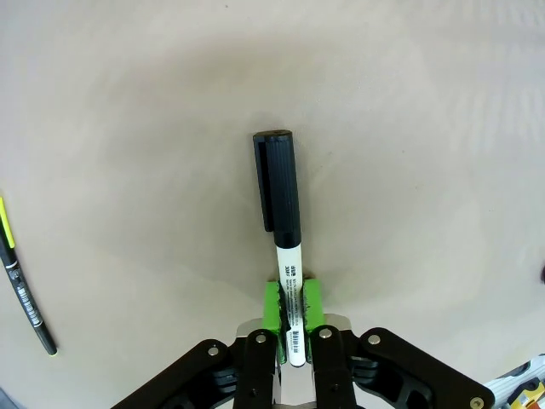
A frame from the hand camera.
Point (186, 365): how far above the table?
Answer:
2.5 inches.
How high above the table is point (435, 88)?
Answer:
0.0 inches.
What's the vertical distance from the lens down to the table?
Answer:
5.0 inches.
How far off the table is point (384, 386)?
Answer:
2.7 inches.
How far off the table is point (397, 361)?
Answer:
2.7 inches.
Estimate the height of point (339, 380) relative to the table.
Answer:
3.0 inches.
